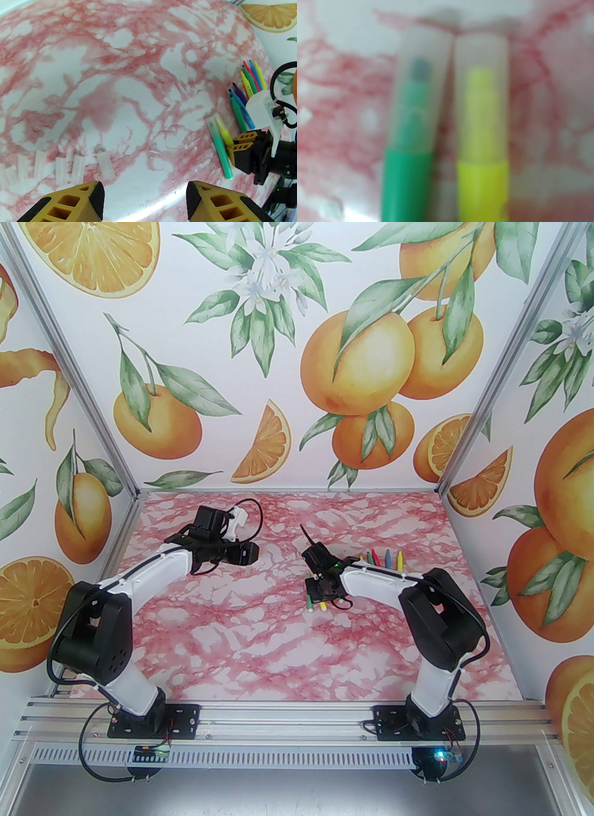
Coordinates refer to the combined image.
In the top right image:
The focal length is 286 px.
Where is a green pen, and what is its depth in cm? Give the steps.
Position in the image: (402, 195)
Endpoints: (384, 151), (433, 158)
Size in the image = √((433 - 384)² + (158 - 151)²) = 49 px
Actual size ≈ 1.5 cm
Depth = focal length · actual size / size in the image = 286 · 1.5 / 49 = 8.8 cm
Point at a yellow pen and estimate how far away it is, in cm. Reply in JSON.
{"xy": [481, 195], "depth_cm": 7.7}
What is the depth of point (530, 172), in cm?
9.0
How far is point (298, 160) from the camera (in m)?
0.092
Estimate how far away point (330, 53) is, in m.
0.087
